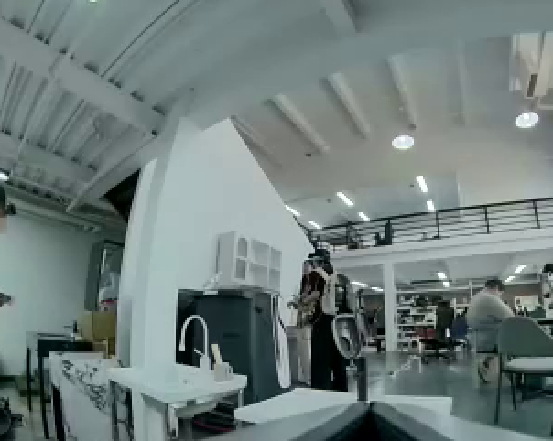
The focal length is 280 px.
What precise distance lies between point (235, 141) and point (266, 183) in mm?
839

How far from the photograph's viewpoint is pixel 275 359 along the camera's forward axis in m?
1.973

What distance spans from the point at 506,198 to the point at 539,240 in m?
1.247

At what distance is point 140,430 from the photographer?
62.44 inches

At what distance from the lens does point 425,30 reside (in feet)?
4.159

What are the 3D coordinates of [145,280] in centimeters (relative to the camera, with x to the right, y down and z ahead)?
(-89.1, 37.5, 187.4)

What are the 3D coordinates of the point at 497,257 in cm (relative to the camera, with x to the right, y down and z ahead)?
(475.1, 66.7, 472.8)

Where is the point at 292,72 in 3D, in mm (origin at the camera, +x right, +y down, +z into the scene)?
(59, -964, 1775)

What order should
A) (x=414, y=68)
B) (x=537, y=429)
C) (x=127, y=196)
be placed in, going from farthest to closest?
(x=414, y=68)
(x=127, y=196)
(x=537, y=429)

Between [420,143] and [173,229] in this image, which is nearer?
[173,229]

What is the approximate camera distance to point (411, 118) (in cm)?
588.8

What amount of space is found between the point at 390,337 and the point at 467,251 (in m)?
2.602

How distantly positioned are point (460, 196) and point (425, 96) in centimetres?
244.3

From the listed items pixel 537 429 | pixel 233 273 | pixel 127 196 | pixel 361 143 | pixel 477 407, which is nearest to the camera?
pixel 537 429

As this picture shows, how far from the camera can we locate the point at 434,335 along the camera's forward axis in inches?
162.06

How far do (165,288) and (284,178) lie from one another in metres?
6.909

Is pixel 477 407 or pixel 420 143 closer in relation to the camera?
pixel 477 407

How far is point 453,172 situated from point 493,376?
16.432 ft

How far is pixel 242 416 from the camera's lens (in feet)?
2.732

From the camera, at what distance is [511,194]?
4.796 metres

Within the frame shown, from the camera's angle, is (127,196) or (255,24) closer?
(255,24)

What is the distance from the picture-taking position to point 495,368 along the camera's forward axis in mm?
2156

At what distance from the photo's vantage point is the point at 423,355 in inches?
165.34
